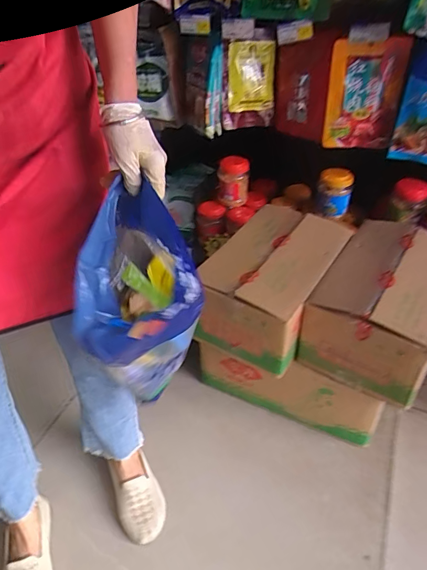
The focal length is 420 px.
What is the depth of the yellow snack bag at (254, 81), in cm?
110.3
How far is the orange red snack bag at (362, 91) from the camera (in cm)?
99.2
